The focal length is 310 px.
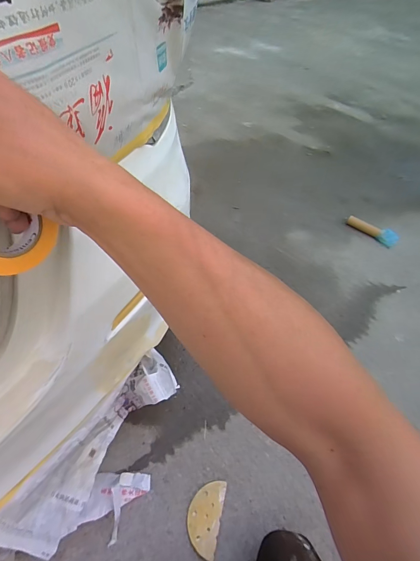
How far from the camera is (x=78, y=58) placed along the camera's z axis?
0.23 metres

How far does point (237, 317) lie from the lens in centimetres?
18.0

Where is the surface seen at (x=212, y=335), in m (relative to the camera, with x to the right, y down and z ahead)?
(0.002, 0.033, 0.186)

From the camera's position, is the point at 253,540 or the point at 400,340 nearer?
the point at 253,540

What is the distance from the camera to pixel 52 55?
205 millimetres

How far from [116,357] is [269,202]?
1171 mm

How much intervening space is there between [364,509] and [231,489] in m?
0.68

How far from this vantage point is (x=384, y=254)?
3.796 feet

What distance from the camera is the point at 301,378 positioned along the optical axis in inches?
7.03

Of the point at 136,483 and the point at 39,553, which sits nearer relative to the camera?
the point at 39,553

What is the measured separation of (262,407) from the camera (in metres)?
0.20

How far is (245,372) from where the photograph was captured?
0.19m

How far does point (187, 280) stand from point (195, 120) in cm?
174.6

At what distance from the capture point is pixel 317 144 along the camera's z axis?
1542 millimetres

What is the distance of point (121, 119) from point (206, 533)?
81.8cm

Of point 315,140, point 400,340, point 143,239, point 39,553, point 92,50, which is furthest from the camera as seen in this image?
point 315,140

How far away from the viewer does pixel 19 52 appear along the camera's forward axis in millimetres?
190

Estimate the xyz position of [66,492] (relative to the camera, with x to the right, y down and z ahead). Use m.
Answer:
(-0.257, 0.379, 0.555)

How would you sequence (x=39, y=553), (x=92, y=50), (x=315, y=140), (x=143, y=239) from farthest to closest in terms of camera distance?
1. (x=315, y=140)
2. (x=39, y=553)
3. (x=92, y=50)
4. (x=143, y=239)

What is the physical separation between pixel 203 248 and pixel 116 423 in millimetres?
619

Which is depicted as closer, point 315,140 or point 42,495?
point 42,495

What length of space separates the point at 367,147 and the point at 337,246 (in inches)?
21.06

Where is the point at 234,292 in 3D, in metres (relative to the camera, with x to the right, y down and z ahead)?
(0.015, 0.007, 0.180)
